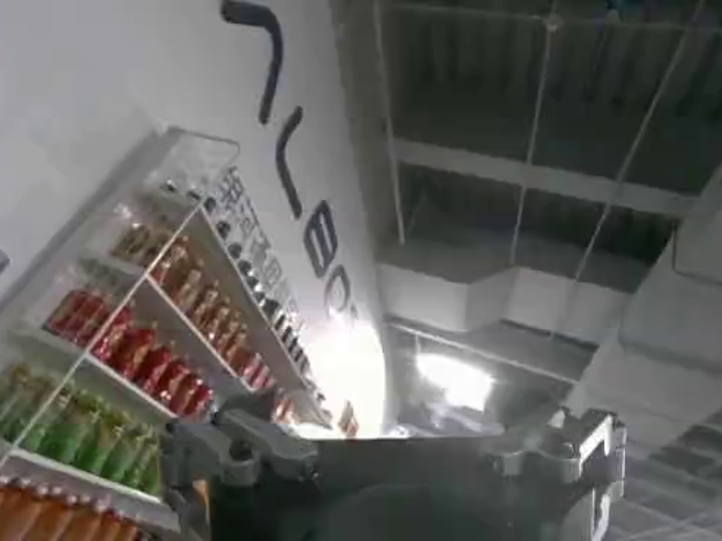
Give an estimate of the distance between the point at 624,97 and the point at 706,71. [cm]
56.6 cm or so.
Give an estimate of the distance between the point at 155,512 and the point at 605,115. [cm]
422.4 cm or so.
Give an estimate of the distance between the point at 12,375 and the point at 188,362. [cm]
75.9 cm or so.
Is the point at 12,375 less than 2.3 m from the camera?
Yes
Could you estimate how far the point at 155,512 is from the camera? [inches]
Roughly 91.1 in from the viewpoint.
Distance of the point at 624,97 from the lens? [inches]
Maybe 151.7 in.
